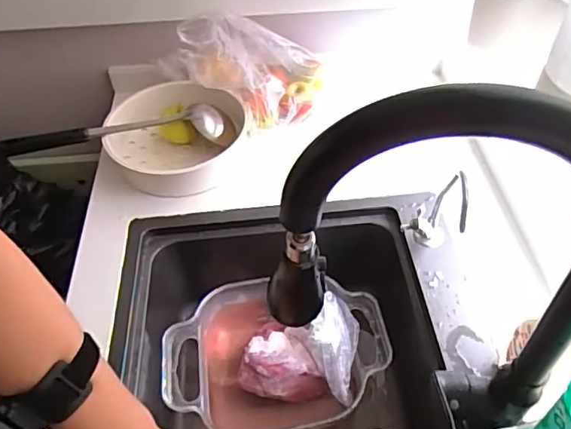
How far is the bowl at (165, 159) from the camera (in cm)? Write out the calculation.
Edges: (102, 139), (246, 139)
Real span ≈ 23.4 cm
Span in the image = 246 - 102 = 144 px
Focal length ≈ 510 px
Distance from the camera = focal length * real span / span in the image = 510 * 23.4 / 144 = 82.9 cm
